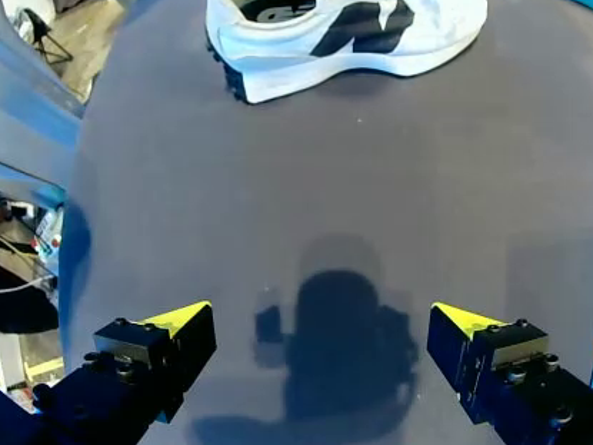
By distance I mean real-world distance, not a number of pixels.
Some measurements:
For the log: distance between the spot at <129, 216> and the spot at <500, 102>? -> The distance is about 40.7 cm.
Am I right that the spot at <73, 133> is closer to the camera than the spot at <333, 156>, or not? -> No.
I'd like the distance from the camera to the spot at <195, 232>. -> Its depth is about 26.9 cm.
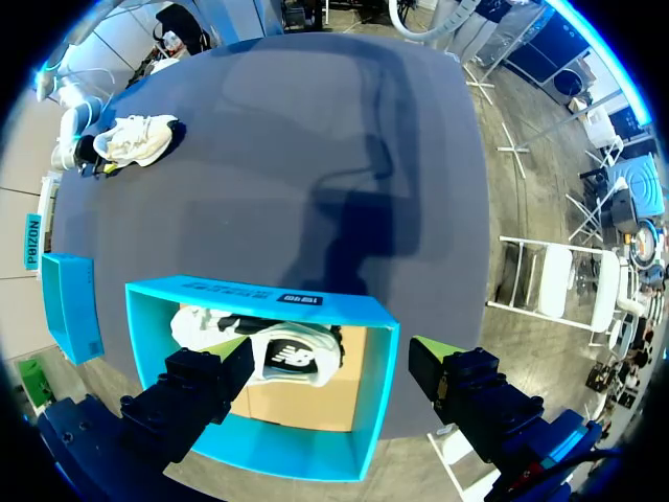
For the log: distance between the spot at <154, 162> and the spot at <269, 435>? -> The distance is about 63.5 cm.
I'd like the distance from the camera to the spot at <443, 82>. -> Its depth is about 35.5 cm.
